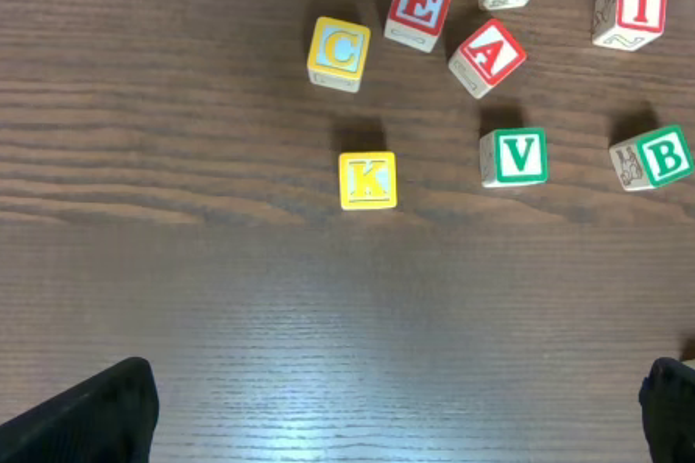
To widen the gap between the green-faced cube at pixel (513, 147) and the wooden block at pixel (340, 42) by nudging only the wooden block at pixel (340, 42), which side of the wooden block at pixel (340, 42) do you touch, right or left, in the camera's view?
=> right
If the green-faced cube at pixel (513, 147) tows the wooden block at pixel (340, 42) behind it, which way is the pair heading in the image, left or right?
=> right
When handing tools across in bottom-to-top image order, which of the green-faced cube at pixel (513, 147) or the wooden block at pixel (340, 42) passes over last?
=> the wooden block
